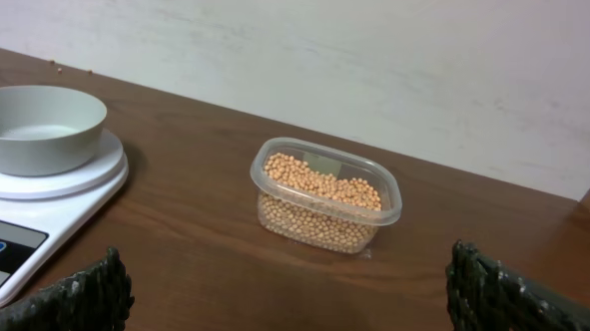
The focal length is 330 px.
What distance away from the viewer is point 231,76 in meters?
0.584

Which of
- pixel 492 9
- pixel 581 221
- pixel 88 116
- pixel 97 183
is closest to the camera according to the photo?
pixel 97 183

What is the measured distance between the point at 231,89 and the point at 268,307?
42.8 centimetres

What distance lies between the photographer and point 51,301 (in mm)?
70

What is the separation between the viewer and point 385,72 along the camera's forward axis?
1.843 ft

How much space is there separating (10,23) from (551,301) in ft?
2.660

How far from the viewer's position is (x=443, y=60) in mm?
546

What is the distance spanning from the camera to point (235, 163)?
452 mm

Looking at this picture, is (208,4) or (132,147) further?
(208,4)

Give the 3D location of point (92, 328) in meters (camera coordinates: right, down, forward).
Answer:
(-0.053, 0.042, 0.081)

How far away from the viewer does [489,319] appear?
0.074m

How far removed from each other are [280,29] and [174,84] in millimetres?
223

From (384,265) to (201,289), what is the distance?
0.630 feet

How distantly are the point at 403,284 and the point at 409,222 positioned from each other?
0.116 metres

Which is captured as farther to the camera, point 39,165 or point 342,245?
point 342,245

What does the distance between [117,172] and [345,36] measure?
406mm

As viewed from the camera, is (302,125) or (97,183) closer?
(97,183)

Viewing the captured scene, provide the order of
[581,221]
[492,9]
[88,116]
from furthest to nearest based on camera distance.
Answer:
[581,221] > [492,9] > [88,116]

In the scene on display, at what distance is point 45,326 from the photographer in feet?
0.216

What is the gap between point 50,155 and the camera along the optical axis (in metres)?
0.268

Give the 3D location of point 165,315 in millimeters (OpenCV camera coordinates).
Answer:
(-100, 116, 244)

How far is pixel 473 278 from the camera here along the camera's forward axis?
0.081m

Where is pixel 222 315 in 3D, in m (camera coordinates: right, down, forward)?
(-0.058, 0.120, 0.255)
